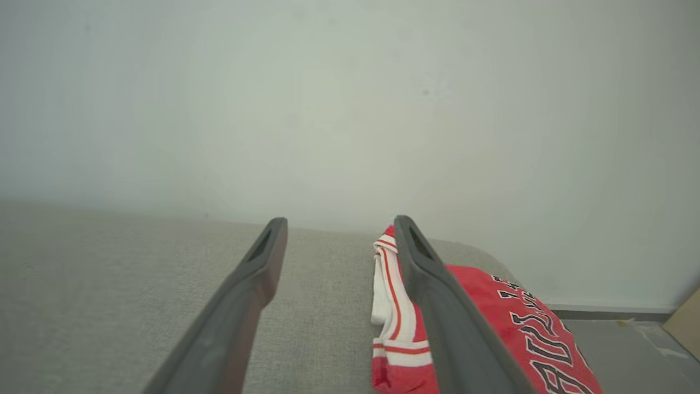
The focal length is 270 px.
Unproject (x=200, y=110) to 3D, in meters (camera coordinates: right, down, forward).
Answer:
(-0.266, -0.187, 0.468)

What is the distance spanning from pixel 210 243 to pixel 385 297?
23.7 centimetres

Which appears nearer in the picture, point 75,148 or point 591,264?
point 75,148

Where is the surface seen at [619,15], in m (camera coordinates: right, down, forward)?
(0.453, -0.337, 0.414)

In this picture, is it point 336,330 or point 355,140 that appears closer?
point 336,330

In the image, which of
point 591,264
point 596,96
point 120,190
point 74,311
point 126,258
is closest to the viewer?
point 74,311

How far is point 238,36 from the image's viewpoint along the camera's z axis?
0.421 meters

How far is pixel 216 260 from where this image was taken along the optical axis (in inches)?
12.42

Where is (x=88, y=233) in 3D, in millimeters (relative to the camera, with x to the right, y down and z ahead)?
(-340, 23, 332)

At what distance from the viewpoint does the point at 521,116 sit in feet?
1.596

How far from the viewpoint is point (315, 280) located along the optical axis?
30.8cm

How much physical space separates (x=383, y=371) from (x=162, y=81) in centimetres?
55.0

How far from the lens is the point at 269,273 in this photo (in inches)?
3.38

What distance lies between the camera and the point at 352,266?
34.0cm

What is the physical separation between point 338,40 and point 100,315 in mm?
470

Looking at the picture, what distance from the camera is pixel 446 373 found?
0.063m

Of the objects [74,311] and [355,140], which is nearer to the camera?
[74,311]

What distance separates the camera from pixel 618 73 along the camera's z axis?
0.453m

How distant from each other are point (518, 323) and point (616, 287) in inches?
28.16

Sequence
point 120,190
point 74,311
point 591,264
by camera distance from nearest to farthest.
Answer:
point 74,311 → point 120,190 → point 591,264

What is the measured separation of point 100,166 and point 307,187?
40.9cm

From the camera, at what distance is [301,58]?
437 mm

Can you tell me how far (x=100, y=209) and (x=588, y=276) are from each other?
1166 mm
